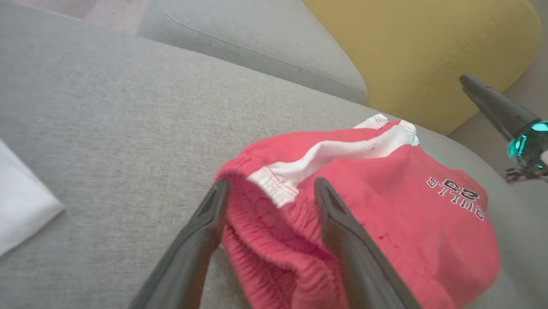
<question>Can you tell how far the spot at 305,31 is from the camera?</question>
<answer>576 millimeters.</answer>
<question>Need the closer of the spot at 235,30 and the spot at 391,22 to the camera.</question>
<answer>The spot at 235,30.</answer>
<question>Which is farther from the spot the photo was taken from, the spot at 295,124 or the spot at 410,100?</question>
<answer>The spot at 410,100.</answer>
<question>Determine the distance from the spot at 410,100 to the spot at 491,7.</question>
<answer>239 millimeters.</answer>
<question>how about the spot at 72,284, is it farther than 35 millimeters from the camera
Return a boolean.</question>
<answer>True</answer>
<question>What's the range from the camera to the spot at 491,7?</question>
<answer>460 millimeters.</answer>
<question>how far between the spot at 235,30 and the spot at 391,22</question>
<answer>482 millimeters.</answer>
